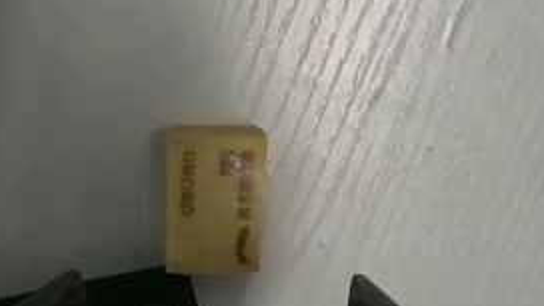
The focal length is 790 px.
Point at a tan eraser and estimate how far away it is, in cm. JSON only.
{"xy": [217, 163], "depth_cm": 17.2}
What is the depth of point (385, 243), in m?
0.195
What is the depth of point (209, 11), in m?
0.174
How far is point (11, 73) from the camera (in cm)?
17.3
